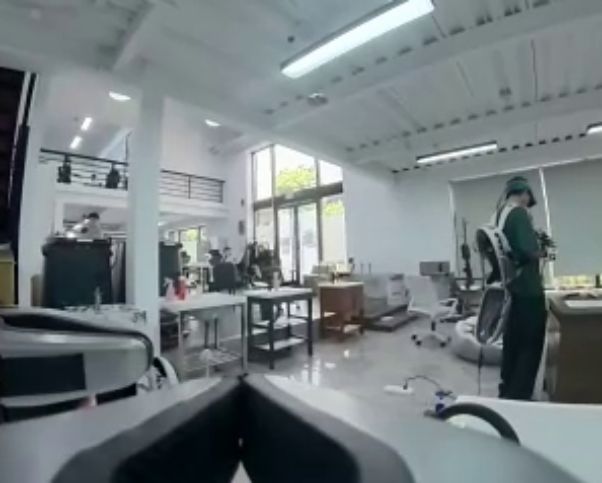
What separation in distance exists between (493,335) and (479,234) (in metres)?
0.764

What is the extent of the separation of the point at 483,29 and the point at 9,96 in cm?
428.9

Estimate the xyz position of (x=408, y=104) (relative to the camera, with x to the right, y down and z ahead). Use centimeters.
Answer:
(140.1, -170.4, 366.7)

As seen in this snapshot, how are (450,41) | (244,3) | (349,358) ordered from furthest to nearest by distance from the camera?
(349,358)
(450,41)
(244,3)

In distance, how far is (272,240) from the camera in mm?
5688

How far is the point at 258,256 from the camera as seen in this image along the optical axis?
17.137 feet

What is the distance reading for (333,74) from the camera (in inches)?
115.30

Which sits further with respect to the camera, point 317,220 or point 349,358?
point 317,220

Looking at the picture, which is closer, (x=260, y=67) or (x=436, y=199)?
(x=260, y=67)

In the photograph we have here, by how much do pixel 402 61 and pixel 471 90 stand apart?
1295mm

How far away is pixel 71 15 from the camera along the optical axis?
5.095 ft

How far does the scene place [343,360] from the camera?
3501 mm

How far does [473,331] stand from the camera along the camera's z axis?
3.384 metres

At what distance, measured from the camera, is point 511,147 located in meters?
4.772

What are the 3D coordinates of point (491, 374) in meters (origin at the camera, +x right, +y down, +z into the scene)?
(1.916, 1.304, 2.773)

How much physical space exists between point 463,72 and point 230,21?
246.0 centimetres

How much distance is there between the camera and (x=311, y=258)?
554.7cm

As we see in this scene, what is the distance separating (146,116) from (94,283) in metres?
1.580

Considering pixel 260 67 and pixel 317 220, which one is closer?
pixel 260 67

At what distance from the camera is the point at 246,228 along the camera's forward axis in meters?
5.827

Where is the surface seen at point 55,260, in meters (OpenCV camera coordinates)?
(-2.001, 0.183, 2.027)

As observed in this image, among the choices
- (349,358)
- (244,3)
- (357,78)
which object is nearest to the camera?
(244,3)

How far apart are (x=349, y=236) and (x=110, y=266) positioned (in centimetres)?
424.9
